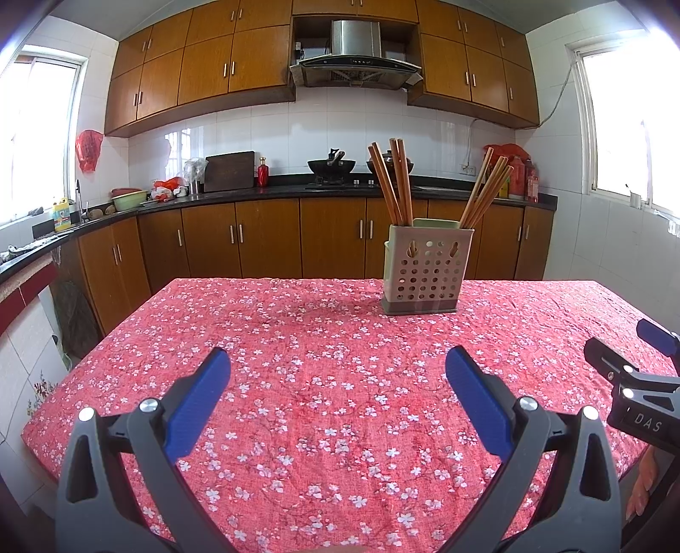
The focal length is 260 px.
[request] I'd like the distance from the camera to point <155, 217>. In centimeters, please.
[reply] It's about 136.8 cm away.
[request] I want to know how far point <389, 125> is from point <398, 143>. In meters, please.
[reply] Just about 1.862 m.
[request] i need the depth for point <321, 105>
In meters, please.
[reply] That's 1.699 m.
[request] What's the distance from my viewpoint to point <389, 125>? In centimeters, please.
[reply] 178.2 cm.
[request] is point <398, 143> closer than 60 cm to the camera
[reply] Yes.
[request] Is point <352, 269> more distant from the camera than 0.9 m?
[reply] Yes.
